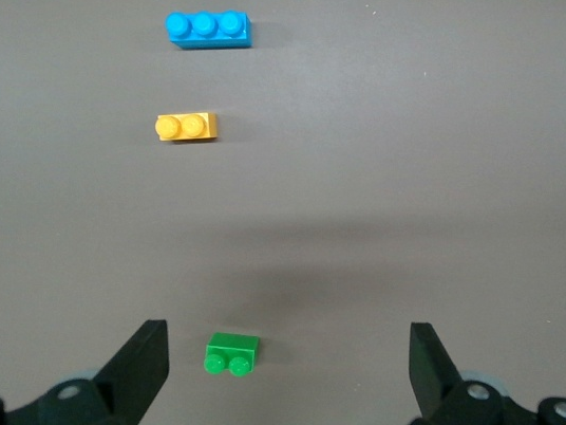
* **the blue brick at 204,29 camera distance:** 18.8in
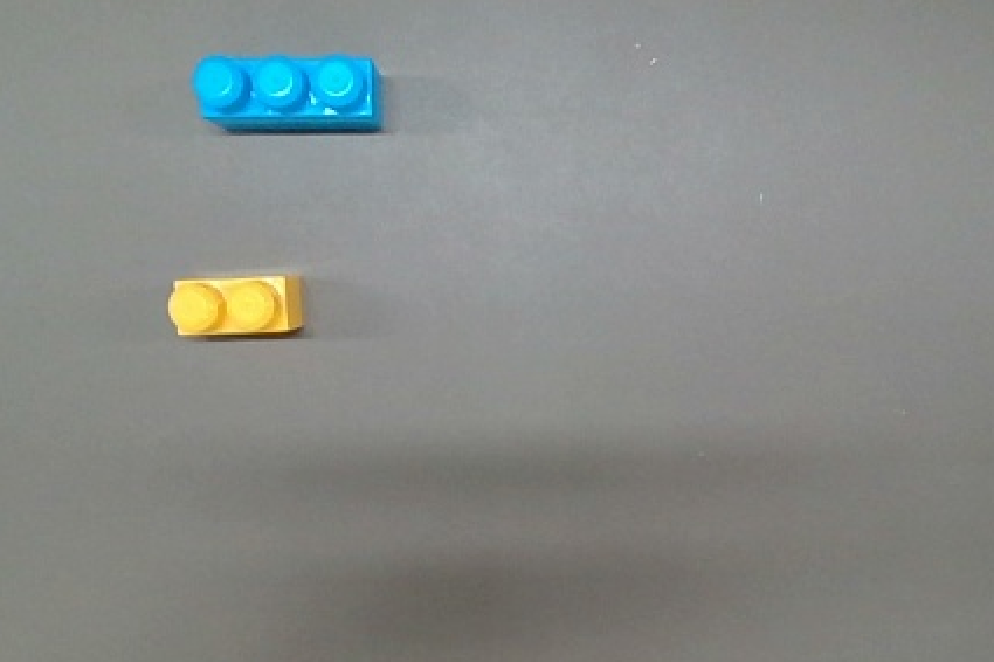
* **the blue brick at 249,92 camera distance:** 19.2in
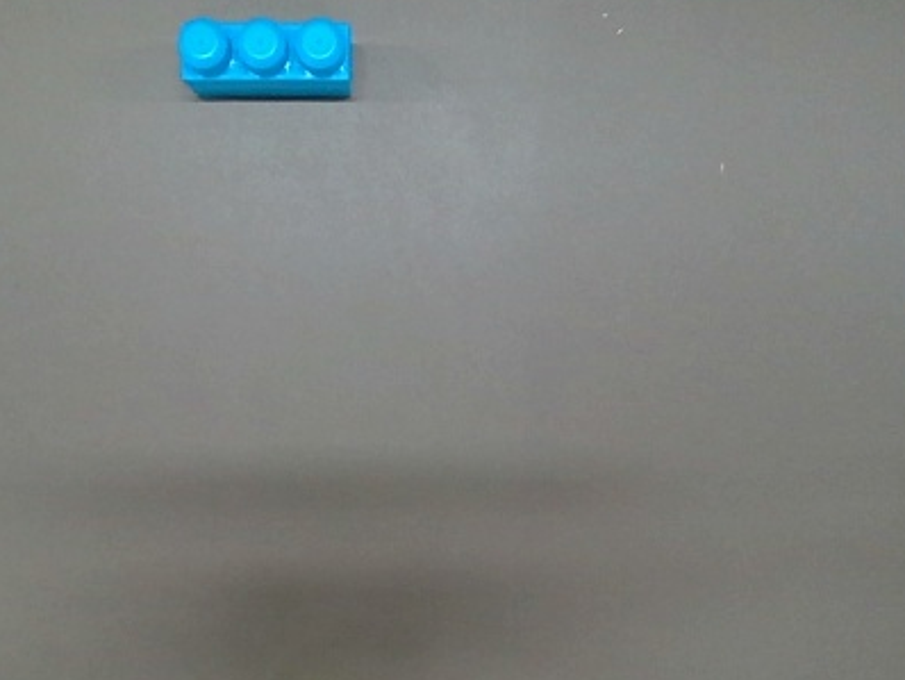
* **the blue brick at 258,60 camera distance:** 18.8in
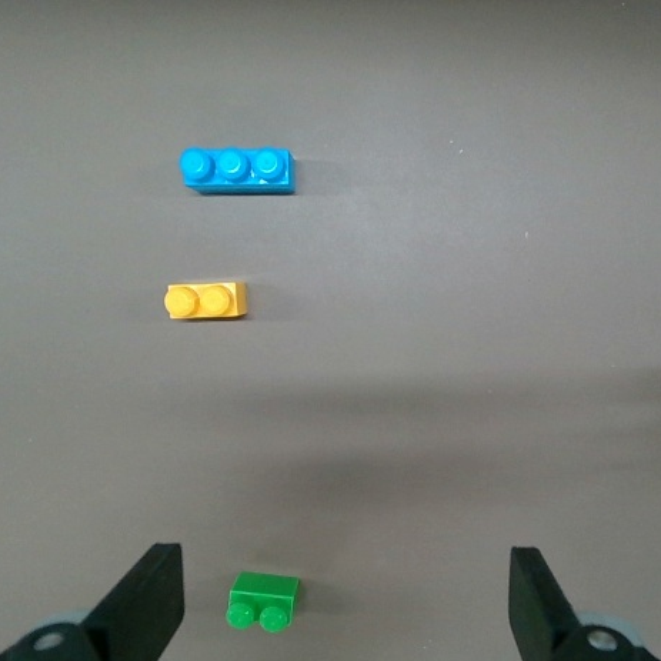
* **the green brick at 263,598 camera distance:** 21.1in
